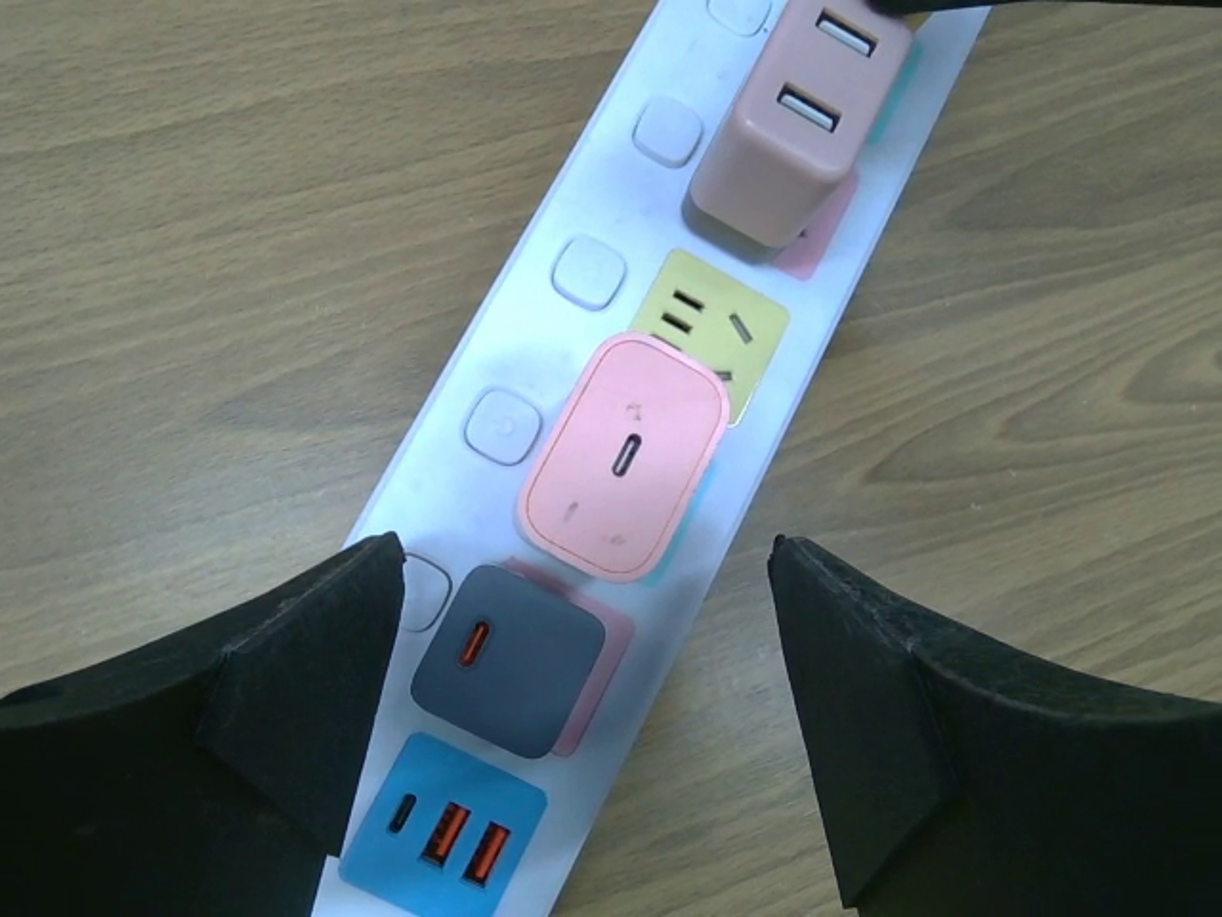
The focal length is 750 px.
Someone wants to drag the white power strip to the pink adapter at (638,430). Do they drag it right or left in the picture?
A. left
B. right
B.
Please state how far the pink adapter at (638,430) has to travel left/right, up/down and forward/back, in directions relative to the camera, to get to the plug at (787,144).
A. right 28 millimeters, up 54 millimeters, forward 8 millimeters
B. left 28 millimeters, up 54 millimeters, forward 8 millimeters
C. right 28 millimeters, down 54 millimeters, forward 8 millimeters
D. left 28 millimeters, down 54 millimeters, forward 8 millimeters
A.
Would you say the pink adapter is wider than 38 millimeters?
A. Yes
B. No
B.
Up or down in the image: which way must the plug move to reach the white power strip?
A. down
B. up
A.
